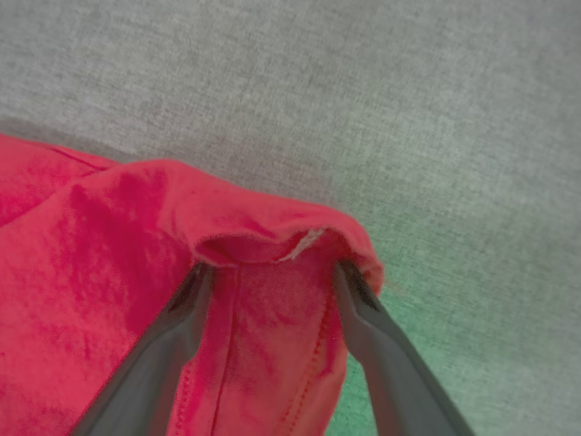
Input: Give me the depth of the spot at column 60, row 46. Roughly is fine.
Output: 118 mm
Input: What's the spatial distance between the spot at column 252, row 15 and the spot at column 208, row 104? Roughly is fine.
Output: 44 mm
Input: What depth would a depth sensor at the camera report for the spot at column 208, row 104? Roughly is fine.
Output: 124 mm
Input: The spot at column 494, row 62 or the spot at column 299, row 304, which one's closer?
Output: the spot at column 299, row 304
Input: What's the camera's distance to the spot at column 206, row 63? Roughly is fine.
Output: 124 mm
